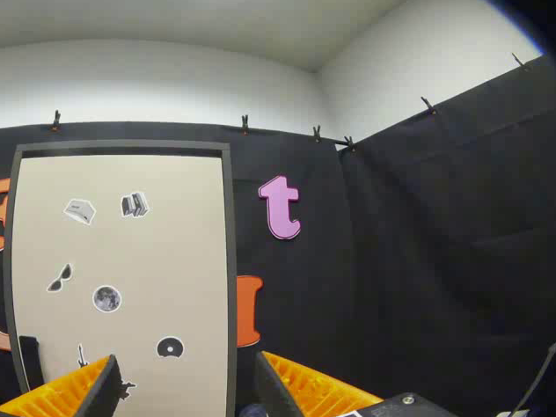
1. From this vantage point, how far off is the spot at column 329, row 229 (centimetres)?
125.5 cm
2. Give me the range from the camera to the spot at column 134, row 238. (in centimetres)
38.3 cm
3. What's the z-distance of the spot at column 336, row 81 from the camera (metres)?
1.667 m
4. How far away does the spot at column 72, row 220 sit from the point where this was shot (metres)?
0.345 m
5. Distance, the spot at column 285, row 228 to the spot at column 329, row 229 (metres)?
0.228 m
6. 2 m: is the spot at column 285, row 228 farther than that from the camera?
nope
